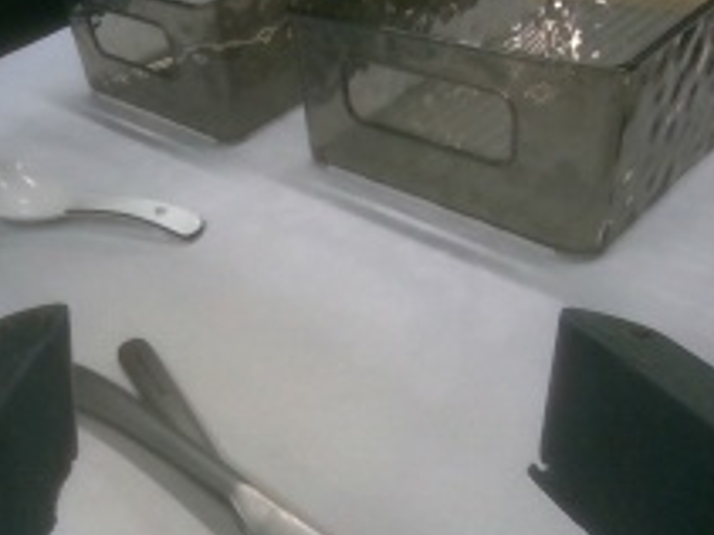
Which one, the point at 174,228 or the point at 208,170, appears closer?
the point at 174,228

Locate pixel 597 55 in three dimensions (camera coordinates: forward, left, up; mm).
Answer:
(427, -127, 114)

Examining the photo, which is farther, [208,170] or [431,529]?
[208,170]

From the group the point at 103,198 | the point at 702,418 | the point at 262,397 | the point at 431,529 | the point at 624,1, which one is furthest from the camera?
the point at 624,1

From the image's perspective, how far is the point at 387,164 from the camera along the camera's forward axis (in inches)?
13.26

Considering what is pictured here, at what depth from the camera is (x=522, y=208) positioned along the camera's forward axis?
0.298 metres

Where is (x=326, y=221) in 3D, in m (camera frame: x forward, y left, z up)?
(0.331, 0.015, 0.020)

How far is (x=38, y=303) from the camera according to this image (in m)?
0.304

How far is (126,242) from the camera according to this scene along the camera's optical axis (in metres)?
0.335

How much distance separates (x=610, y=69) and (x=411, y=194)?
110mm

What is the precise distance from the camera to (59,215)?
356mm

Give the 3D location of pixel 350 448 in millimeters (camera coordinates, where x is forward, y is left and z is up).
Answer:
(234, 3, -58)

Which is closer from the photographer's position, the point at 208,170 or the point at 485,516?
the point at 485,516

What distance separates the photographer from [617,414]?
92 mm

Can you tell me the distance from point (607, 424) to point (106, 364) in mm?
219

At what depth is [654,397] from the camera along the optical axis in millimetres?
87

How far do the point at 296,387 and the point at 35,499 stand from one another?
17.8 centimetres

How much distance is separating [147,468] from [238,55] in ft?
0.731

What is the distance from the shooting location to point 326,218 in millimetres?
334

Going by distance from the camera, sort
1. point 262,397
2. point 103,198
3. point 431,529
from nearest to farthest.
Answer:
point 431,529 < point 262,397 < point 103,198

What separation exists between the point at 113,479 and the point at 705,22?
25.6 centimetres

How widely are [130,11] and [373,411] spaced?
26.6 cm

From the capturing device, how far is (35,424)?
0.078m
